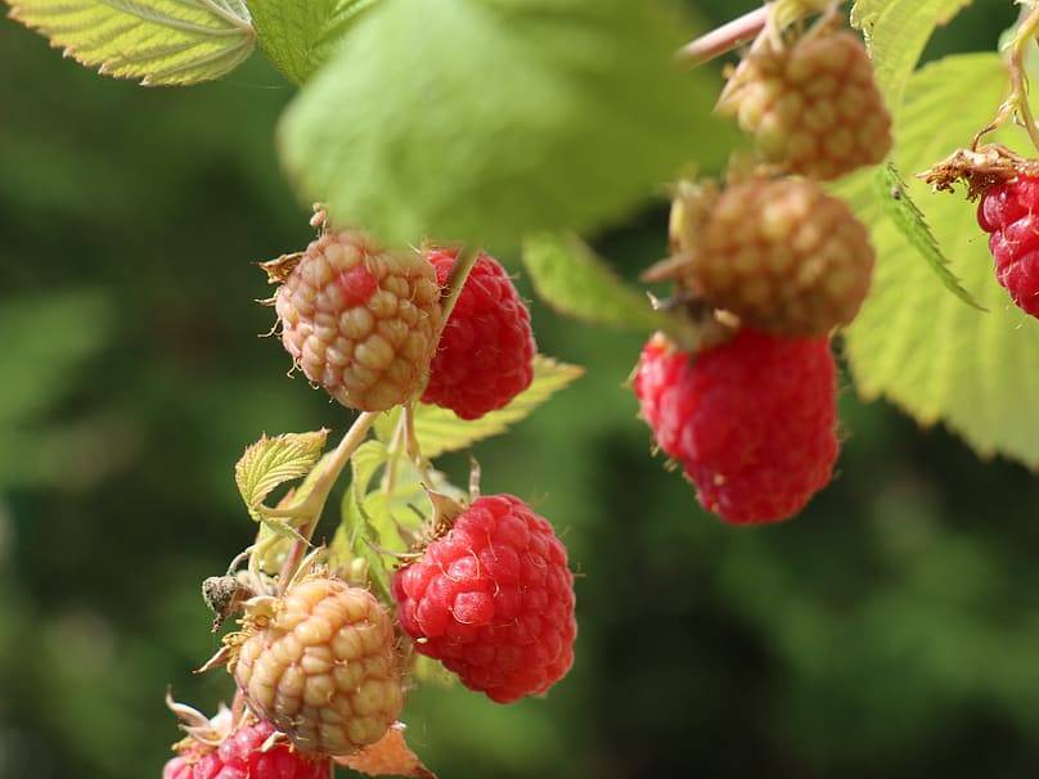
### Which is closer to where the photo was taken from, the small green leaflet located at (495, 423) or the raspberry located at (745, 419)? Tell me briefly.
It's the raspberry.

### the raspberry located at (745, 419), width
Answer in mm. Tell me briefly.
Close to 19 millimeters.

